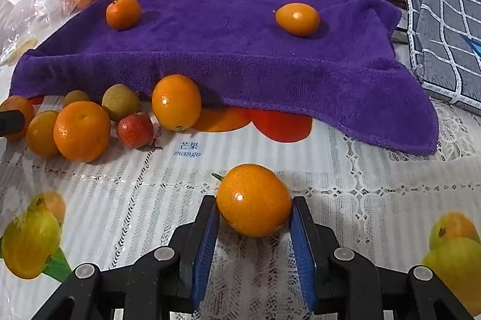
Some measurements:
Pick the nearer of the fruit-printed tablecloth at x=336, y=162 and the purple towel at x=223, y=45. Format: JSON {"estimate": "fruit-printed tablecloth"}
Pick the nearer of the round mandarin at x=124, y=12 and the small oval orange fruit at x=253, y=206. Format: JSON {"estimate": "small oval orange fruit"}
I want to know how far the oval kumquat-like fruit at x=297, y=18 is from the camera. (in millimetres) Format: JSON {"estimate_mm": 213}
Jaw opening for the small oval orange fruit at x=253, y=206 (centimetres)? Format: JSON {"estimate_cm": 3.2}
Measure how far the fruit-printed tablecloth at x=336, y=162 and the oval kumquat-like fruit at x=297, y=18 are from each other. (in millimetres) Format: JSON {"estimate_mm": 135}
